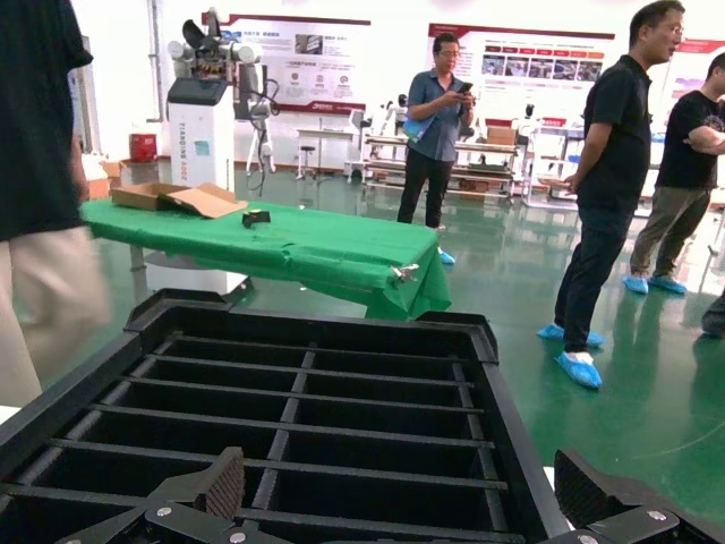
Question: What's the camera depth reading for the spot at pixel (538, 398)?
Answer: 1.90 meters.

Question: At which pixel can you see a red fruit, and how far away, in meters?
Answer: There isn't a red fruit in this view.

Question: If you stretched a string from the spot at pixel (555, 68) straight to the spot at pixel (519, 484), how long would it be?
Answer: 6.81 meters.

